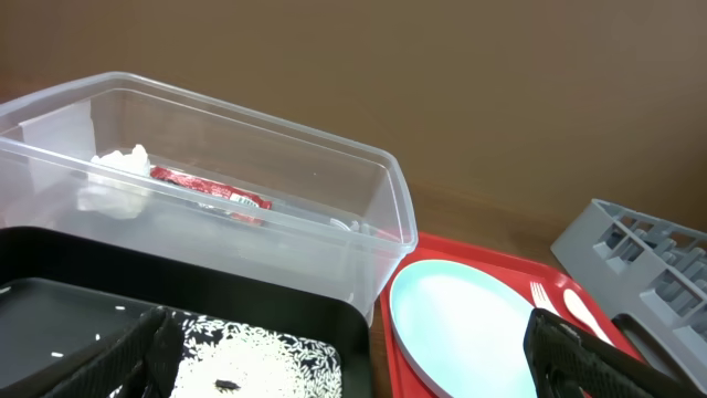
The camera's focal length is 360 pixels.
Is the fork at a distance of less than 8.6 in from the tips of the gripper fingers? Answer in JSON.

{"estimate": false}

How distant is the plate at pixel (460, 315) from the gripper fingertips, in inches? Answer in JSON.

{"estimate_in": 12}

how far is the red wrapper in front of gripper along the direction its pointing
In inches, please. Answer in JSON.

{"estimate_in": 12}

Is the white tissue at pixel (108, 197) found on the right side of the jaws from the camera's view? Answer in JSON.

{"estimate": false}

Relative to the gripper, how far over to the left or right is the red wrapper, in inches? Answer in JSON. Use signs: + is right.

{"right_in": -7}

